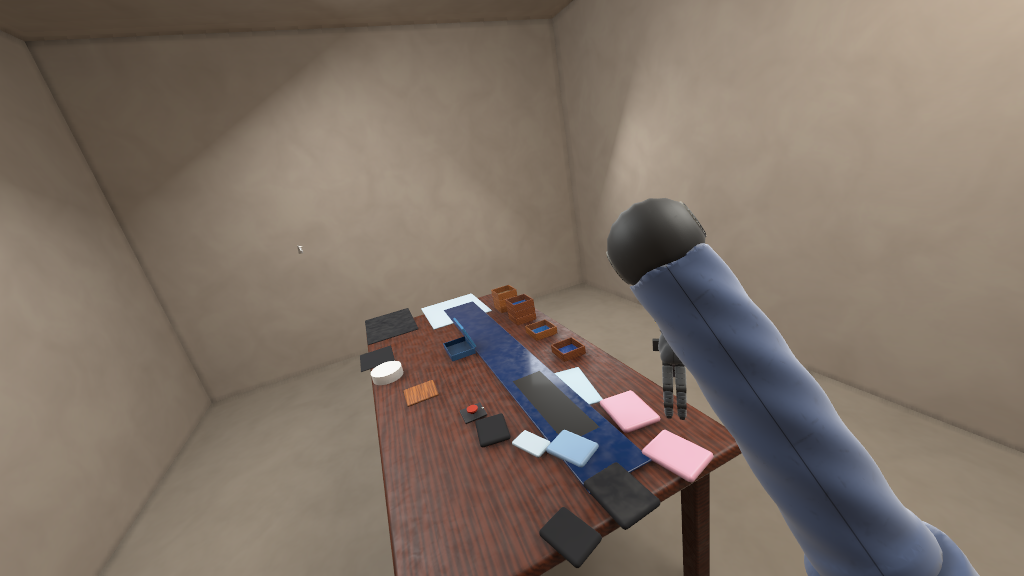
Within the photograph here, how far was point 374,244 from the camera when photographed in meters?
3.73

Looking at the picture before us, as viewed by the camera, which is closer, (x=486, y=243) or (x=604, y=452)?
(x=604, y=452)

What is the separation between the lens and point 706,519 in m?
1.27

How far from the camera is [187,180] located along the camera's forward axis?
9.997 feet

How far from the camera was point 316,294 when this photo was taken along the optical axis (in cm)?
363.1

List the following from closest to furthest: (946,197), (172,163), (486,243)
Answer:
(946,197)
(172,163)
(486,243)

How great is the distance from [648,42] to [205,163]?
3.75 m

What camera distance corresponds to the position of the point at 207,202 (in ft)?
10.28

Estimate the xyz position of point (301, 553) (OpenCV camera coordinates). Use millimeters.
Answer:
(-1052, 1327, 1836)

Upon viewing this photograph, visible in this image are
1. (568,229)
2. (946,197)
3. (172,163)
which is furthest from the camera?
(568,229)

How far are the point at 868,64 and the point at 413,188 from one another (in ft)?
11.09

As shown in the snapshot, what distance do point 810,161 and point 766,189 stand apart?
29.1 cm

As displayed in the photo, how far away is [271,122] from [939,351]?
476.8 centimetres

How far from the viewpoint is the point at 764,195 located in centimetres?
241.6

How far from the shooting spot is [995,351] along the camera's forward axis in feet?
5.50

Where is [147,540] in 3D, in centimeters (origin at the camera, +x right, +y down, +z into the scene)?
(-206.4, 143.0, 208.0)

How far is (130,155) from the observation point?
2.88 metres

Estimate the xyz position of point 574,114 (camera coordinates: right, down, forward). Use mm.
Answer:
(684, -1899, 4021)

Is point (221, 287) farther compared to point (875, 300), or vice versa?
point (221, 287)

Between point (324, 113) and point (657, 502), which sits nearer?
point (657, 502)

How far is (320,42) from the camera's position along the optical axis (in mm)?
3182

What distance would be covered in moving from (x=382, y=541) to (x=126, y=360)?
2.32 meters

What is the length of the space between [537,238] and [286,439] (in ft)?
10.31
